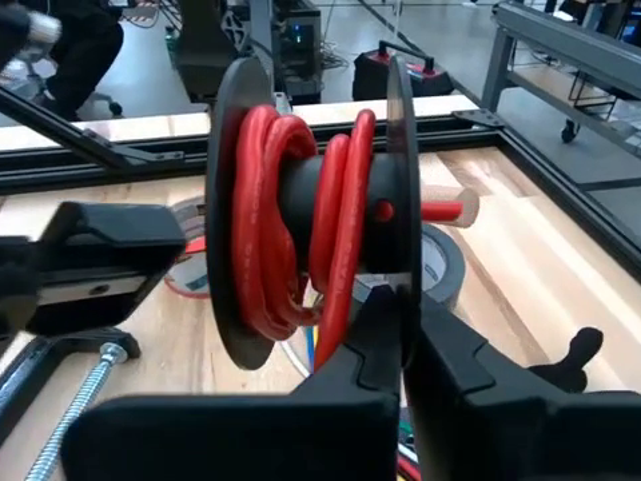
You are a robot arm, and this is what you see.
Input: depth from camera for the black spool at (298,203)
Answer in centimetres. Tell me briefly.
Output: The black spool at (298,203) sits about 10.8 centimetres away.
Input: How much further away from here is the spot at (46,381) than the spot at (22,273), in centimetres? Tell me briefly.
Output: Around 22.8 centimetres deeper.
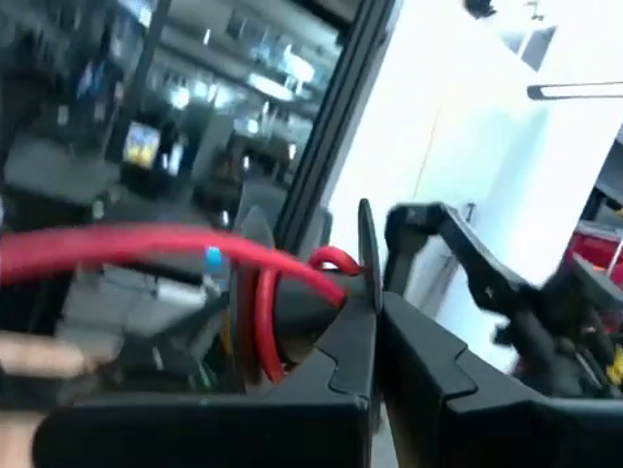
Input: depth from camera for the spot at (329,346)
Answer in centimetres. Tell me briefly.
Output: The spot at (329,346) sits about 7.2 centimetres away.
